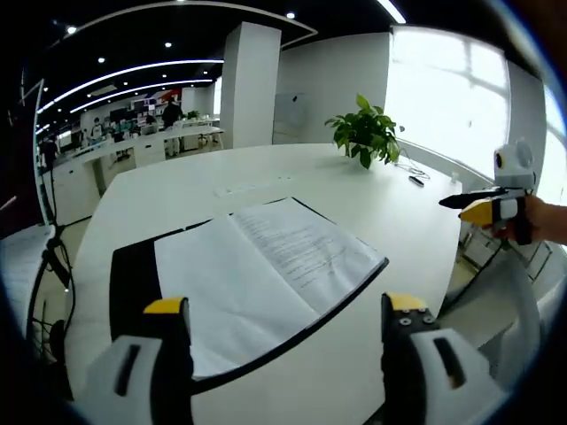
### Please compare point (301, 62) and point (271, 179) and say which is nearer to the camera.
point (271, 179)

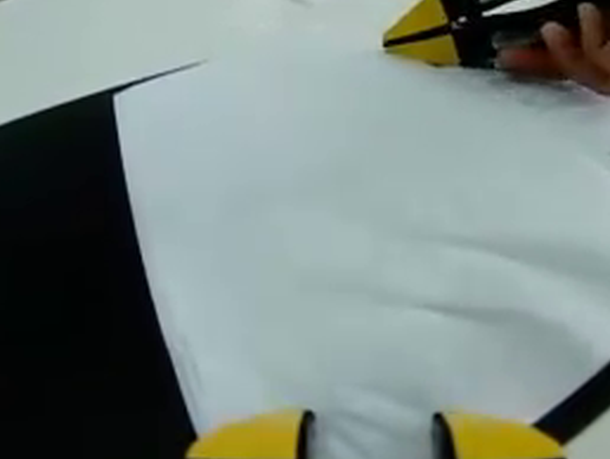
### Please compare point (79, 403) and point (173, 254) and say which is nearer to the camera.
point (79, 403)

